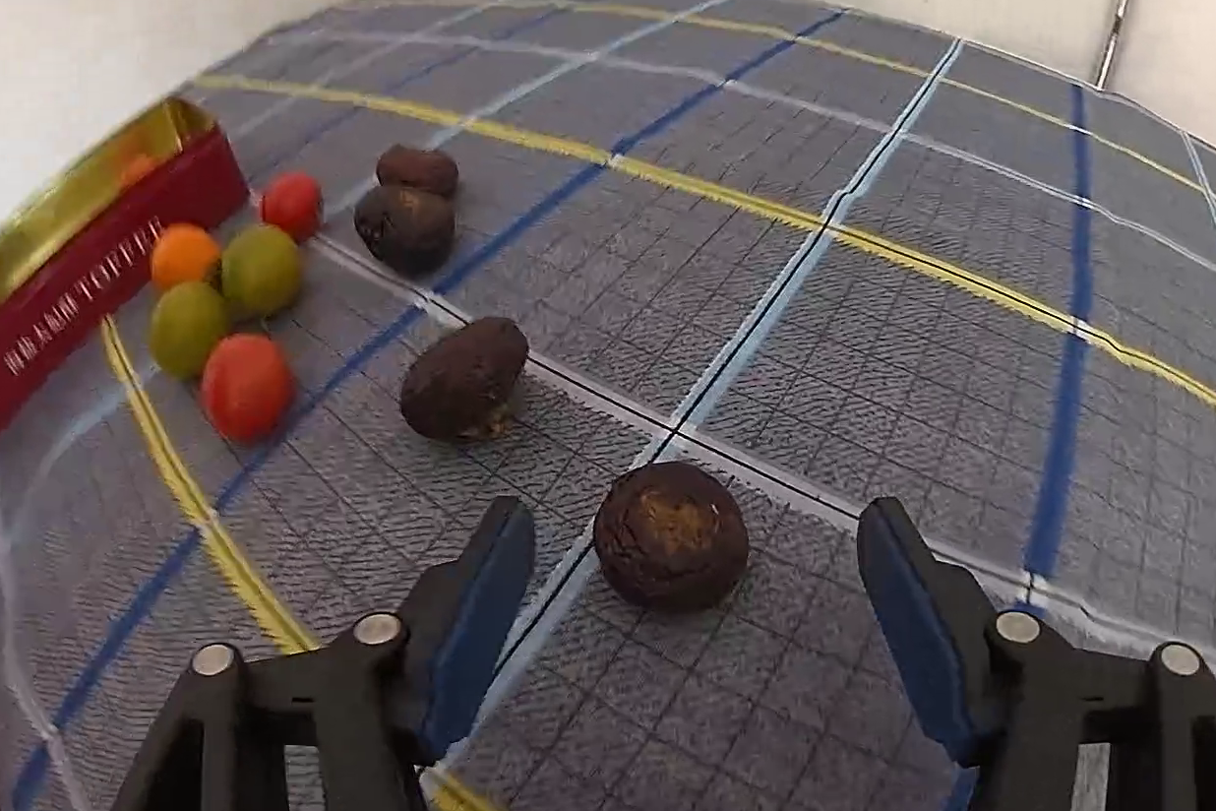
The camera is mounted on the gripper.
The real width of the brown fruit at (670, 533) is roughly 1.3 in.
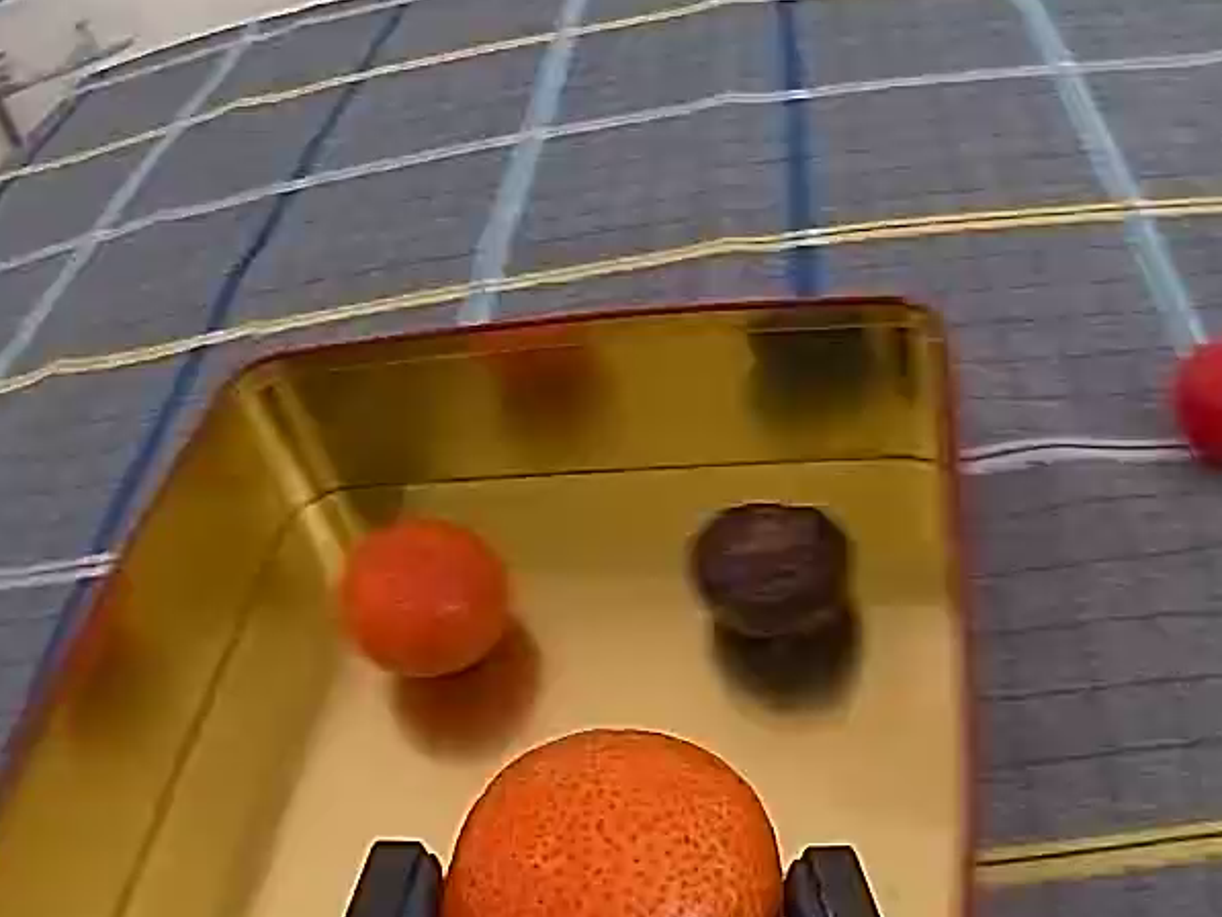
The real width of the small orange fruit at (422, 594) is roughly 1.5 in.
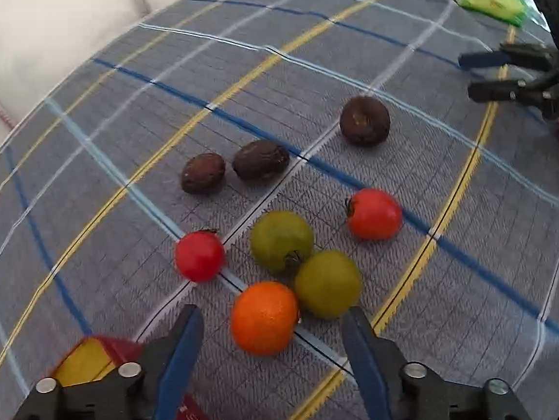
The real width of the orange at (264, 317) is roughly 1.4 in.
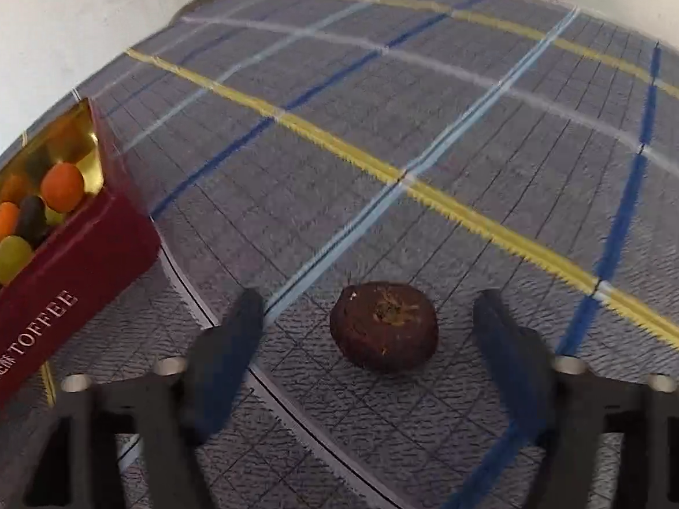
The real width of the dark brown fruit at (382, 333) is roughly 1.4 in.
